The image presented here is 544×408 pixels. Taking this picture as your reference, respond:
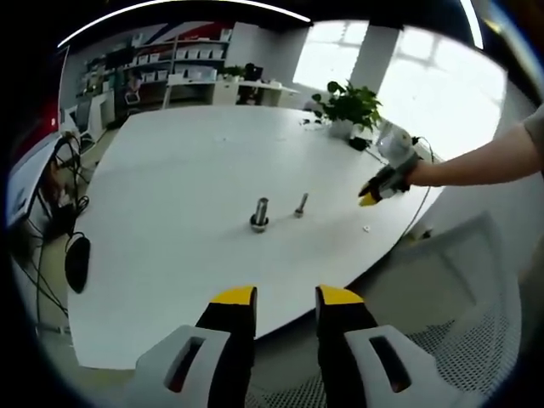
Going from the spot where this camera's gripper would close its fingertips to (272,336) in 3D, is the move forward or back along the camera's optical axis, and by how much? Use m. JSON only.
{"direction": "forward", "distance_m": 0.085}

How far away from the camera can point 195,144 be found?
53.7 centimetres

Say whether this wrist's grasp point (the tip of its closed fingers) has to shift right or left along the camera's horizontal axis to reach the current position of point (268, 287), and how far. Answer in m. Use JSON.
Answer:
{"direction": "left", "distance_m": 0.021}

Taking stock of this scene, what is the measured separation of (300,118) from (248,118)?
16.45 inches

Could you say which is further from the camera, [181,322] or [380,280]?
[380,280]

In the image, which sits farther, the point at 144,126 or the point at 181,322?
the point at 144,126

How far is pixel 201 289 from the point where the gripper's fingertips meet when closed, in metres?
0.177

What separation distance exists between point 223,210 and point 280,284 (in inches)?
7.43

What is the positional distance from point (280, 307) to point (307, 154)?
1.837ft

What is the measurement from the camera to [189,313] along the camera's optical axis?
198 millimetres

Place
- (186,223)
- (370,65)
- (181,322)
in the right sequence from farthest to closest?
(370,65), (186,223), (181,322)

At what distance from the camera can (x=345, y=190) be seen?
1.765ft

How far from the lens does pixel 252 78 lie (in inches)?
116.23

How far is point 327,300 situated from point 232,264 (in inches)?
8.76

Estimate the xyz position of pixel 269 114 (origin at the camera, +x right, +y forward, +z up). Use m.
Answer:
(-0.088, 1.017, 0.582)

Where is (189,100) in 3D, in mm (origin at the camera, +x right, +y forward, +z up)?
(-2331, 3447, 2650)

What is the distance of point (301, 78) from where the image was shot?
12.055 feet

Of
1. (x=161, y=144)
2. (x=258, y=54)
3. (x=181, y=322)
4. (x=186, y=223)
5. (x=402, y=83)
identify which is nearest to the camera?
(x=181, y=322)

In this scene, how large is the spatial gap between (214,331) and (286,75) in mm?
5265

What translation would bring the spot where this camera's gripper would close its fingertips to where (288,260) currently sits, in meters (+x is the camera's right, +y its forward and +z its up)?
(0.012, 0.186, -0.044)

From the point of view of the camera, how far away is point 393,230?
45.3 centimetres

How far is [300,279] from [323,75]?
4.422 m

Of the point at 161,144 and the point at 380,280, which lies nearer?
the point at 380,280

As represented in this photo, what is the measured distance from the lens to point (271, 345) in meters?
0.198

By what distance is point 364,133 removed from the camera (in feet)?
3.390

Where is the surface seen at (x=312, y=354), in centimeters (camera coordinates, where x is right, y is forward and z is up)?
(4.3, 19.6, -21.4)

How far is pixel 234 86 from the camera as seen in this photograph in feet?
7.844
